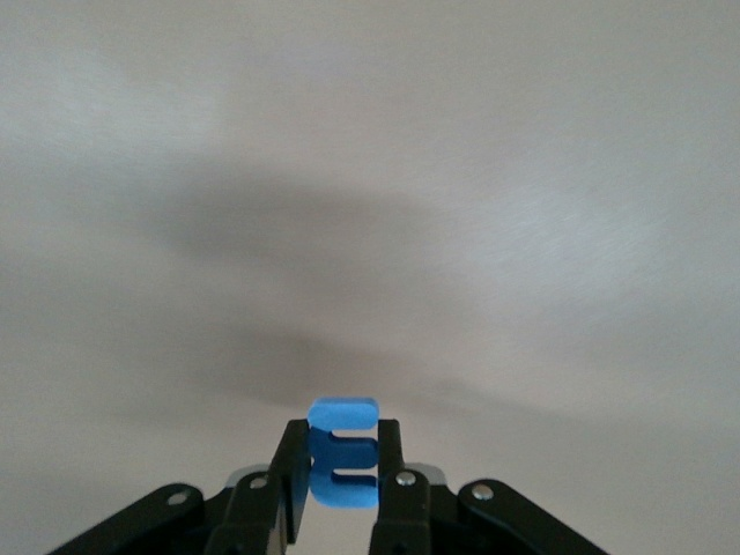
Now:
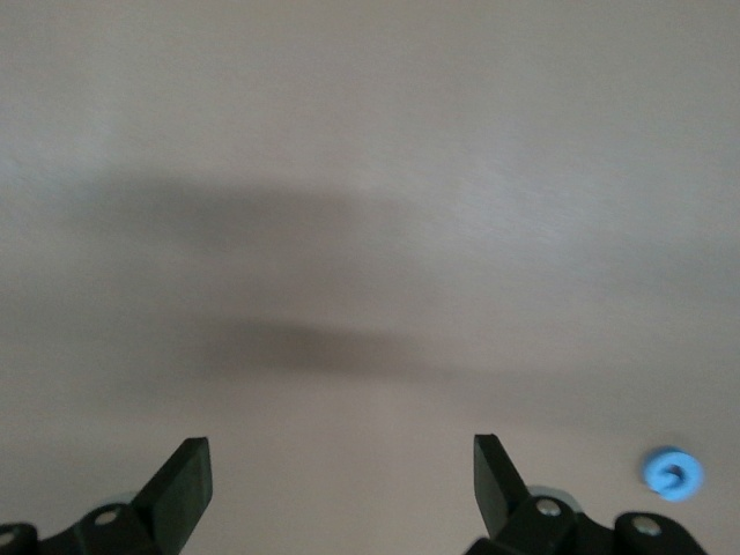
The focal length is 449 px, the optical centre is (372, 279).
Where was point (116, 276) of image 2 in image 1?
[172, 198]
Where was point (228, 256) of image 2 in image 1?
[309, 199]
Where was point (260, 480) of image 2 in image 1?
hidden
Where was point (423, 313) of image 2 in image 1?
[526, 316]
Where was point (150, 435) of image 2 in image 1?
[170, 394]
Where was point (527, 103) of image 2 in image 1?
[711, 86]
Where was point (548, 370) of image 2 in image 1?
[660, 415]
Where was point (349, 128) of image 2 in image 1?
[488, 76]
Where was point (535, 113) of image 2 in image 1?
[718, 101]
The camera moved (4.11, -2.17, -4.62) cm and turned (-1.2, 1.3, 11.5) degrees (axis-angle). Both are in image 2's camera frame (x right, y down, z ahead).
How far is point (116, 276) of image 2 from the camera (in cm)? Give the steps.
In image 1: (172, 198)
Lens distortion: small
Without the rotation = (172, 198) rotated by (1.2, -1.3, -11.5) degrees = (146, 231)
Shift in y = 231 − 276 = -45 px
Pixels from centre = 231 − 279 = -48 px
Depth = (focal length × move down − pixels from centre × move ahead) ÷ shift = (449 × (-2.17) − (-48) × (-4.62)) ÷ (-45) = (-974.33 − 221.76) ÷ (-45) = -1196.09 ÷ (-45) = 26.6 cm
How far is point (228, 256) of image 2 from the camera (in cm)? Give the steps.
In image 1: (309, 199)
Lens distortion: small
Without the rotation = (309, 199) rotated by (1.2, -1.3, -11.5) degrees = (283, 204)
Shift in x = 283 − 228 = 55 px
Pixels from centre = 283 − 372 = -89 px
Depth = (focal length × move right − pixels from centre × move ahead) ÷ shift = (449 × 4.11 − (-89) × (-4.62)) ÷ 55 = (1845.39 − 411.18) ÷ 55 = 1434.21 ÷ 55 = 26.1 cm
